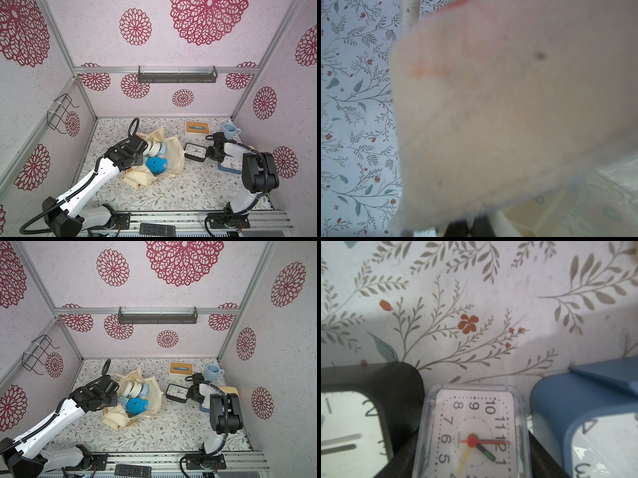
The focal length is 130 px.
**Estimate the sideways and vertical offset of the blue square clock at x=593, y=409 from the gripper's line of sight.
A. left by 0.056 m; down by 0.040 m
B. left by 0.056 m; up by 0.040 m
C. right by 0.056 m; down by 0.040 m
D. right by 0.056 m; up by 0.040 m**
D.

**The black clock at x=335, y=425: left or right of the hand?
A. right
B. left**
B.

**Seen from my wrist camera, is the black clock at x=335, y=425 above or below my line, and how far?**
Up by 0.012 m

